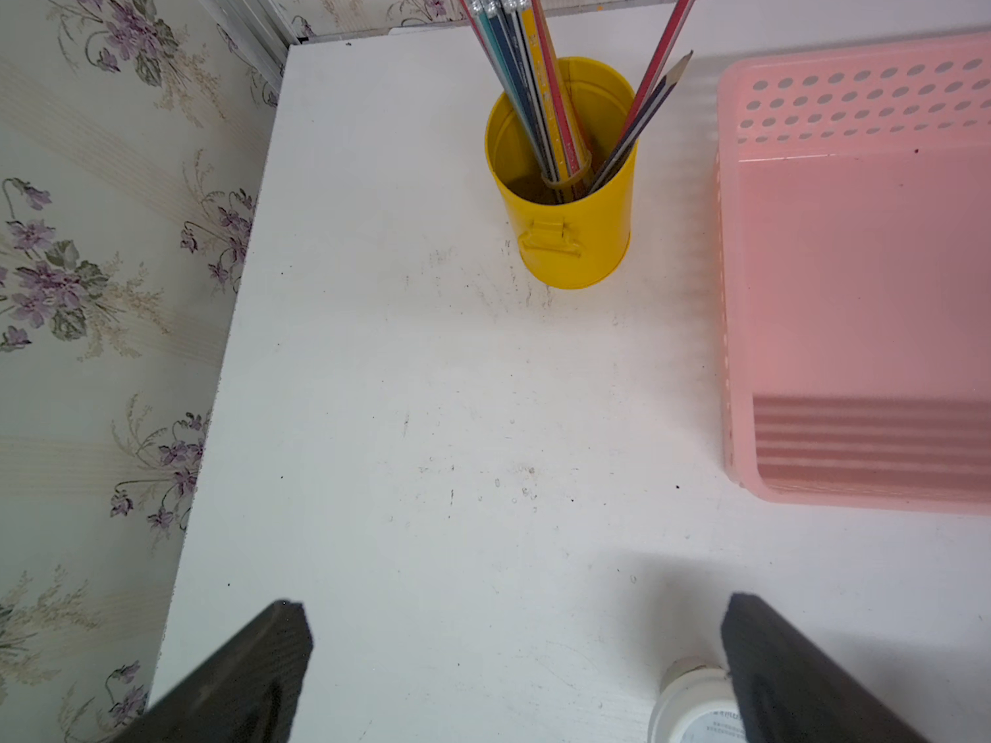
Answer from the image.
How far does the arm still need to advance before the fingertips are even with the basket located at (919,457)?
approx. 16.4cm
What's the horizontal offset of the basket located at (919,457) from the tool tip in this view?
right 25.5cm
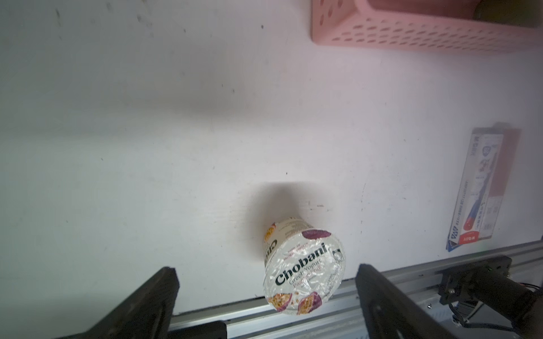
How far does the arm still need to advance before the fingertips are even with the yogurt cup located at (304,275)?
approx. 6.9cm
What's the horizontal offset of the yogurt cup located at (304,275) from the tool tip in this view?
right 3.8cm
